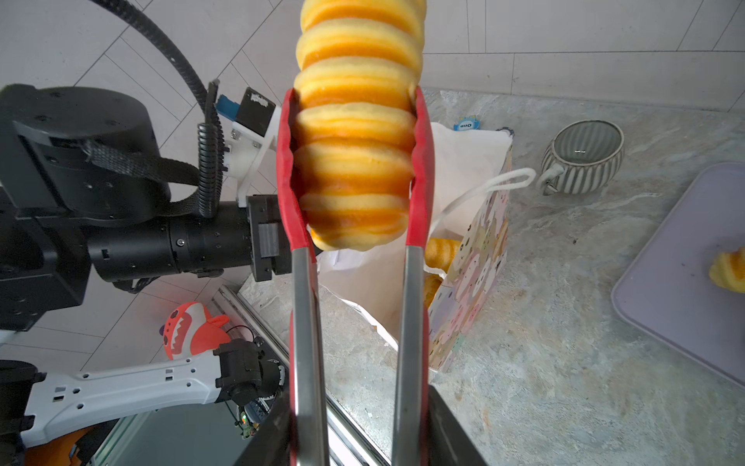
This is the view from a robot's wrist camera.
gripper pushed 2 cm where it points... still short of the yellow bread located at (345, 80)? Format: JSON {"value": true}
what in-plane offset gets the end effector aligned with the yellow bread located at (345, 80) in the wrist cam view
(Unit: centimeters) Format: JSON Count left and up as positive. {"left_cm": 0.4, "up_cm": 9.7}
